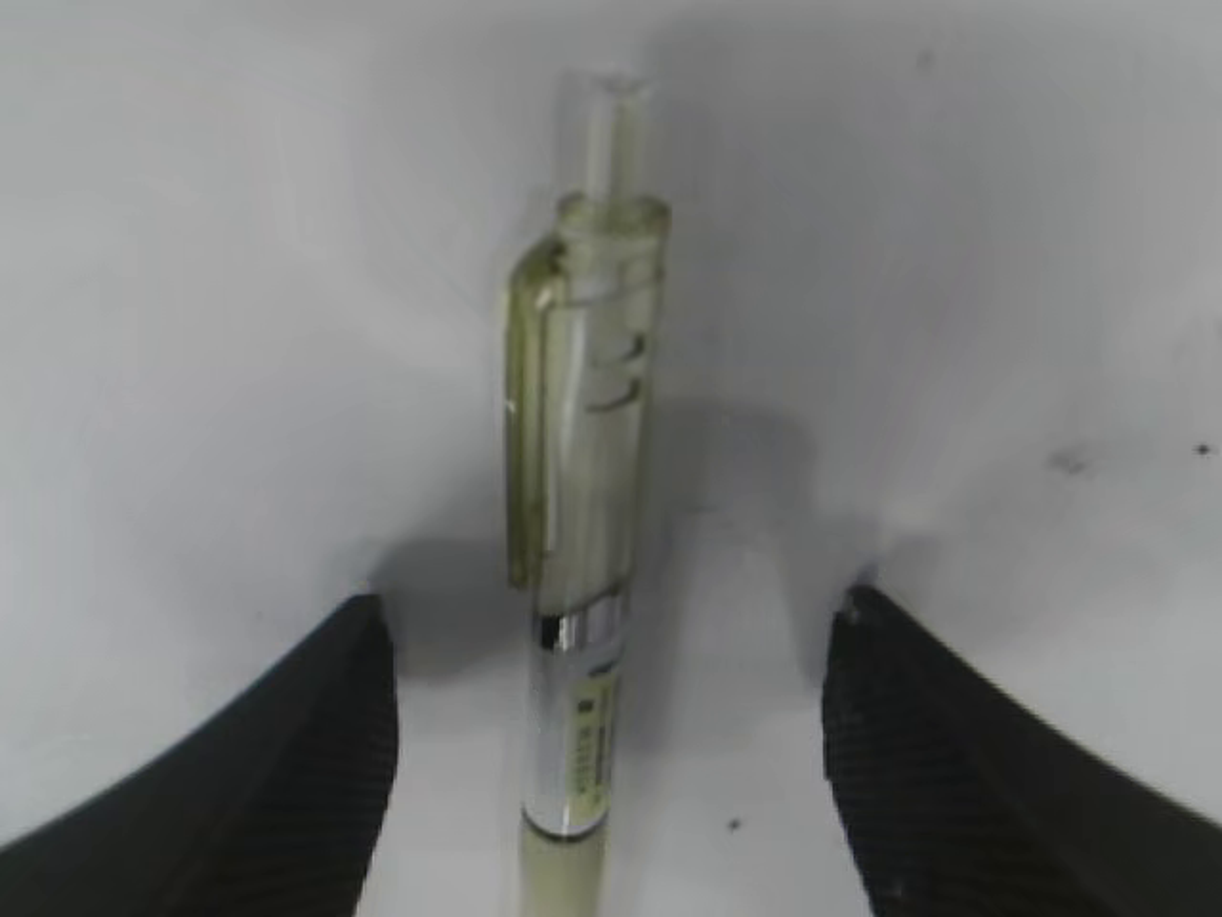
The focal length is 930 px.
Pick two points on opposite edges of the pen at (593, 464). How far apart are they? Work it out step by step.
Real size ≈ 1.5 cm
Edges: (506, 455), (641, 469)
Size in the image = √((641 − 506)² + (469 − 455)²) = 136 px
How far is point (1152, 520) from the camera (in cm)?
11.1
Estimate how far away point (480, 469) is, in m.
0.110
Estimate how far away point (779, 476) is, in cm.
10.9
